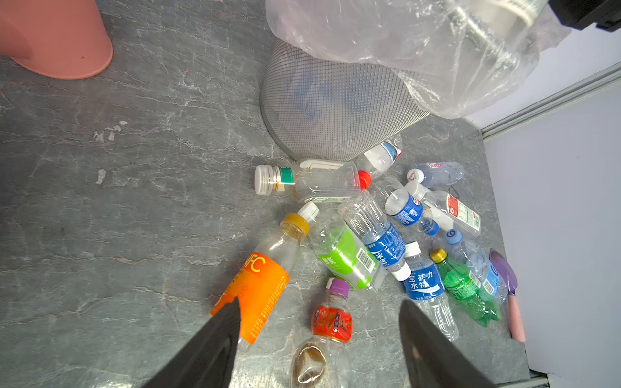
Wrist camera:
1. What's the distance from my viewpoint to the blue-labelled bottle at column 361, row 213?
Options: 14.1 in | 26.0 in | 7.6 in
14.1 in
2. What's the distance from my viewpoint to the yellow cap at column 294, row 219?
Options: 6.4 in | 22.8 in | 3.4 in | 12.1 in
12.1 in
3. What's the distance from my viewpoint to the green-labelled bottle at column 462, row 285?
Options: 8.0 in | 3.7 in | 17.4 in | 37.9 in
17.4 in
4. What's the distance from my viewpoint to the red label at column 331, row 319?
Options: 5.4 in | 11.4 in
11.4 in
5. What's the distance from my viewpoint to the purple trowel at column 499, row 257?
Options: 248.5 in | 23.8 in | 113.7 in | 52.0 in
23.8 in
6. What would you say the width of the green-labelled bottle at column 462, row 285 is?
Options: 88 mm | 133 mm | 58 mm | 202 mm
58 mm
